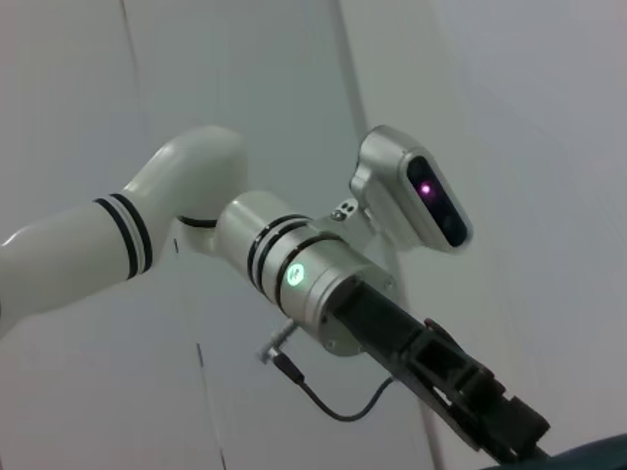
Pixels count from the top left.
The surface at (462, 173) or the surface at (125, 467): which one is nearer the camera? The surface at (462, 173)
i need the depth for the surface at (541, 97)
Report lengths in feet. 2.9 ft
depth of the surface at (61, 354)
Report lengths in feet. 4.8 ft
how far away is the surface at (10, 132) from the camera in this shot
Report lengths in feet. 4.8 ft
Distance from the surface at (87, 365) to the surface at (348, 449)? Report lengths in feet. 1.5 ft
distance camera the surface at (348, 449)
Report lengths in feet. 4.8 ft
